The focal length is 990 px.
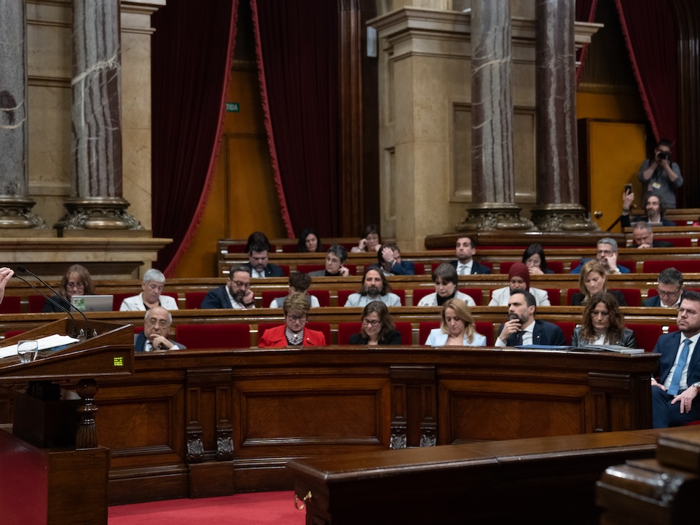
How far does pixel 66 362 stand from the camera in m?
2.87

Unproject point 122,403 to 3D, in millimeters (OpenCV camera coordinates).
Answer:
(-1095, 675, 4757)

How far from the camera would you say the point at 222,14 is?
10.7 m

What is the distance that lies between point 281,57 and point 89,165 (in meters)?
3.68

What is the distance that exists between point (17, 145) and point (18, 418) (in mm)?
4898

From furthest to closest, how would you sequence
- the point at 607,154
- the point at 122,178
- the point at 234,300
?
the point at 607,154, the point at 122,178, the point at 234,300

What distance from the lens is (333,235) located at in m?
11.3

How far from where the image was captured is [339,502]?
203 cm

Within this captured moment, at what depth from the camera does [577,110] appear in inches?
536

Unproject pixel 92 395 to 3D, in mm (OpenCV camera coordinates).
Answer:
(-780, 403, 2995)

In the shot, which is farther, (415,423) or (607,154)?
(607,154)

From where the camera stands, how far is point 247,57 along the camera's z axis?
449 inches

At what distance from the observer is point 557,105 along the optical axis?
10.2 metres

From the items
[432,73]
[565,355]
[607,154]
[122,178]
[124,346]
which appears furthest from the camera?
[607,154]

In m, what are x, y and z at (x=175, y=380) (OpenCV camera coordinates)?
(-0.86, 0.58, 4.88)

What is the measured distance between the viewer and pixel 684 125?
45.0 ft

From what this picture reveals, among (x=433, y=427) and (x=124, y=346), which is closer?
(x=124, y=346)

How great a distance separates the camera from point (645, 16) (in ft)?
44.2

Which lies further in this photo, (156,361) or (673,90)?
(673,90)

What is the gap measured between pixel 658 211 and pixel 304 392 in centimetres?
647

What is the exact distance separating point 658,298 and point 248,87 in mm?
6455

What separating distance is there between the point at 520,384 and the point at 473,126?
570 centimetres

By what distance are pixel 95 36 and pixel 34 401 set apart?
5463 mm
